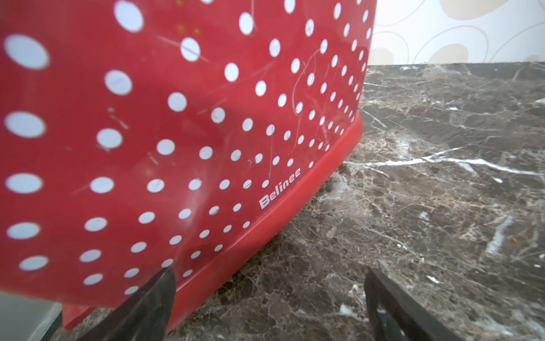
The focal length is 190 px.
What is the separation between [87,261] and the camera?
7.9cm

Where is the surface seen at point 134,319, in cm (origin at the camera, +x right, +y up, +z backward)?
(-4.8, -4.9, -6.7)

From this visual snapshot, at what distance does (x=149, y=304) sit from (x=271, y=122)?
0.306 ft

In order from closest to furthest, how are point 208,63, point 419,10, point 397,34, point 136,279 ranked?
1. point 208,63
2. point 136,279
3. point 419,10
4. point 397,34

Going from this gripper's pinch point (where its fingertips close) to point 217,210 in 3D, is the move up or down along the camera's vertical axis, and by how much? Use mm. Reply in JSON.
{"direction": "up", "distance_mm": 28}

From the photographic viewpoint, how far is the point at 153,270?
0.344 ft

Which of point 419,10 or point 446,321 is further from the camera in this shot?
point 419,10

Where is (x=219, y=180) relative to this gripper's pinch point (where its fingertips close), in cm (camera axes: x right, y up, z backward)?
(-2.7, 4.5, -0.6)

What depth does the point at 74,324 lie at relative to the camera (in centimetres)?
14.1

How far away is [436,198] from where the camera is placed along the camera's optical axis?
178 mm

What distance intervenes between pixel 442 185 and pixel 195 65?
0.232m

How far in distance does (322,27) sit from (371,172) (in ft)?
0.501

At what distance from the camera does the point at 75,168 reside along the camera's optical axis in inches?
2.39

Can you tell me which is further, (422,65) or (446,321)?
(422,65)

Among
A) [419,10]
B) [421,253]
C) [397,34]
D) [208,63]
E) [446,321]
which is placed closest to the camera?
[208,63]

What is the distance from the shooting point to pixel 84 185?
0.064m

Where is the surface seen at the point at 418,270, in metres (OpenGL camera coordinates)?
(0.115, -0.073, -0.147)

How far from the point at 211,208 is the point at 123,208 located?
0.041 meters

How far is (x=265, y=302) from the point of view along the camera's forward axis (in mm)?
150

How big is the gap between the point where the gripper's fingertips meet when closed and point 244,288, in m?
0.078

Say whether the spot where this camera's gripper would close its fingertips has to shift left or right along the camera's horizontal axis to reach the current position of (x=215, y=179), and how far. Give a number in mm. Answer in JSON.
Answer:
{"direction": "left", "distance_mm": 28}

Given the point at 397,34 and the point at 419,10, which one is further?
the point at 397,34

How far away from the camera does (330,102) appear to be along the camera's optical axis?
0.138m

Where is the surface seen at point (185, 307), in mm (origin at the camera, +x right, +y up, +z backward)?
(-60, -90, -134)

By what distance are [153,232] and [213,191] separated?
3.2 cm

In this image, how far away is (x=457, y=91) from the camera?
0.855ft

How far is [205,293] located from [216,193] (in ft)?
0.275
